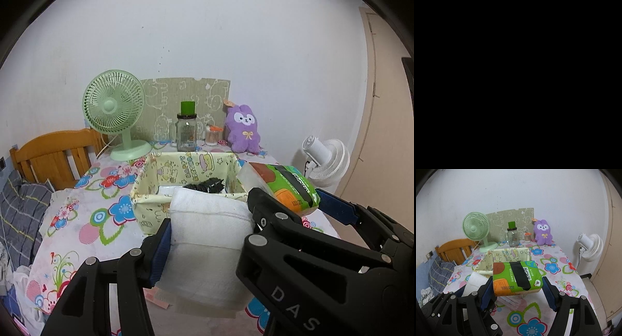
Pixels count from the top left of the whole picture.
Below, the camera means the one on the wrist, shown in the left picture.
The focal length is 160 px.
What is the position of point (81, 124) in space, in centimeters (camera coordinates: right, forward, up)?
(-60.7, 54.2, 27.1)

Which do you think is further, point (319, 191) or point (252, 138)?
point (252, 138)

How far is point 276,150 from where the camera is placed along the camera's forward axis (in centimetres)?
80.9

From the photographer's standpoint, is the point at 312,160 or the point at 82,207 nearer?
the point at 82,207

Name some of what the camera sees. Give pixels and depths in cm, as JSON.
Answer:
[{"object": "fabric bin", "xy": [186, 165], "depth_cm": 35.9}, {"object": "folded white towel", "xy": [207, 248], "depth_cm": 9.0}]

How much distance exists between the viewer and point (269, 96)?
0.64 m

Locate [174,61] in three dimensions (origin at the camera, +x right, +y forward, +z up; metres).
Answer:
(-0.138, 0.501, 0.483)

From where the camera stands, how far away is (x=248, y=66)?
548 mm

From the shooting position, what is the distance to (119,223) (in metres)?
0.29

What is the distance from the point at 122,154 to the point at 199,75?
0.43m

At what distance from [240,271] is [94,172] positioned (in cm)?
55.3

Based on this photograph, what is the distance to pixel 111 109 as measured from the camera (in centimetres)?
36.8

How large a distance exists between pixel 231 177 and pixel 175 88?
477mm

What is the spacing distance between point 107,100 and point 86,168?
482 millimetres

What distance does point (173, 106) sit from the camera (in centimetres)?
61.4

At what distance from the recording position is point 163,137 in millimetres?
679

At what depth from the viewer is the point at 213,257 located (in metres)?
0.09
